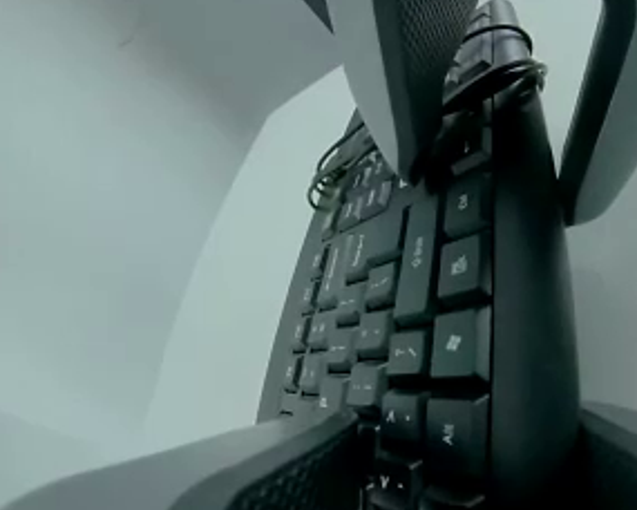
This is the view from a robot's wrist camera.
Operator: What's nearer the camera in this picture, the spot at pixel (x=624, y=356) or the spot at pixel (x=249, y=133)?
Robot: the spot at pixel (x=624, y=356)
Operator: What's nearer the camera in this picture, the spot at pixel (x=580, y=193) or the spot at pixel (x=472, y=218)?
Robot: the spot at pixel (x=580, y=193)
Operator: What's nearer the camera in this picture, the spot at pixel (x=515, y=417) or the spot at pixel (x=407, y=83)?
Robot: the spot at pixel (x=515, y=417)
Operator: Depth reading at the spot at pixel (x=390, y=101)? No need to be exact. Say it as you would aloud.
Robot: eleven centimetres
Operator: distance from the spot at pixel (x=472, y=218) to the spot at pixel (x=390, y=101)? No need to be exact. Say it as you would aloud.
Robot: five centimetres
Operator: Length of the straight line joining the spot at pixel (x=624, y=356) and the spot at pixel (x=407, y=83)? No need to be exact. Say it as you would aloud.
Robot: twelve centimetres
Operator: Based on this photo, what's the distance between the spot at pixel (x=515, y=417) and the spot at pixel (x=580, y=193)? No need to be exact. Say it as you would aloud.
Robot: eight centimetres
